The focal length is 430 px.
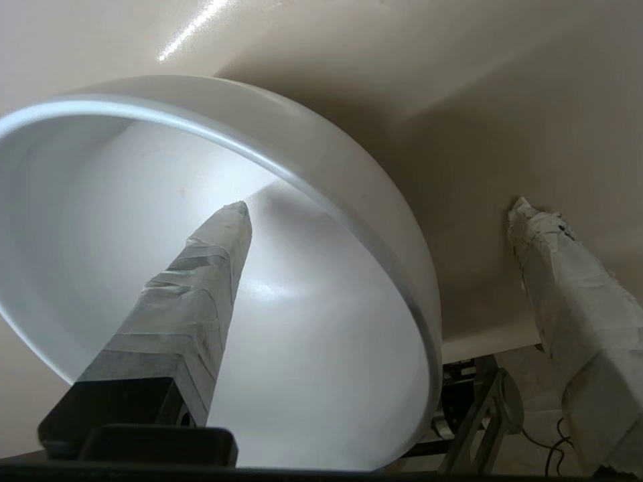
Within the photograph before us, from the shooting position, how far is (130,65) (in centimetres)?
12.7

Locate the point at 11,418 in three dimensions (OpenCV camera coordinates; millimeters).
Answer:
(-210, 121, 303)

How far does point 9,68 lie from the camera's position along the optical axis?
0.133 meters

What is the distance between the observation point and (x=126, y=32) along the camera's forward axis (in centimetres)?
12.0

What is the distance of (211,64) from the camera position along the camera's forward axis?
0.122m

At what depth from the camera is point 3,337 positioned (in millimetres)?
237

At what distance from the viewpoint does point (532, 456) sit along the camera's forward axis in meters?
1.577

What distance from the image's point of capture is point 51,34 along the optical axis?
0.403ft

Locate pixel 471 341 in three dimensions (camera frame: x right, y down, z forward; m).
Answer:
(0.057, 0.039, 0.161)

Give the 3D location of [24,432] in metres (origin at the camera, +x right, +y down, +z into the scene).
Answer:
(-0.209, 0.135, 0.314)

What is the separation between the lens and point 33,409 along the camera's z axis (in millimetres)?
286

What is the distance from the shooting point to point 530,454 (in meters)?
1.578
